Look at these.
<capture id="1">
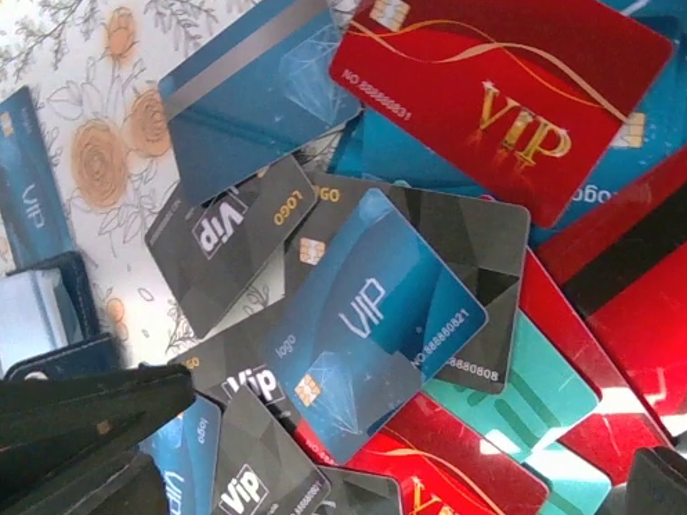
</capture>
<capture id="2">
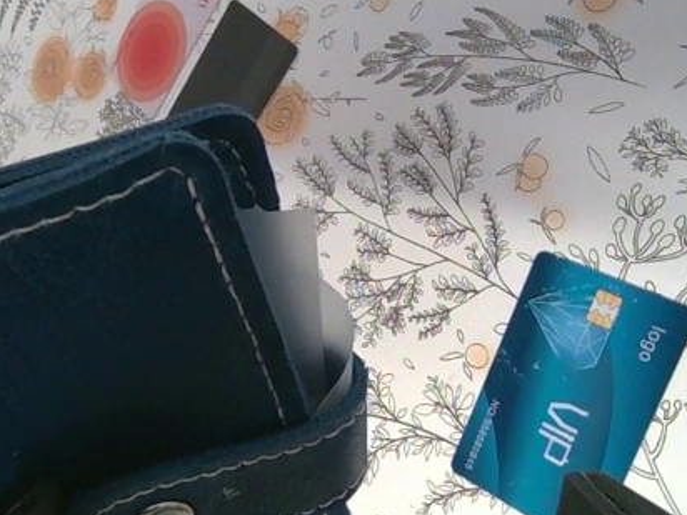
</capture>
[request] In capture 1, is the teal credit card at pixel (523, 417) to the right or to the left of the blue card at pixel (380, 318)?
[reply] Right
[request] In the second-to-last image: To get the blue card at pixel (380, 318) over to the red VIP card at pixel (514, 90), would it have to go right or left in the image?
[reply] Right
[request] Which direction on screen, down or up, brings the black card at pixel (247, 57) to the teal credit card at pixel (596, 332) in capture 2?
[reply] Down
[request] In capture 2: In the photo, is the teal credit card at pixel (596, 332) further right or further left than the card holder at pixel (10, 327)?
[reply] Right
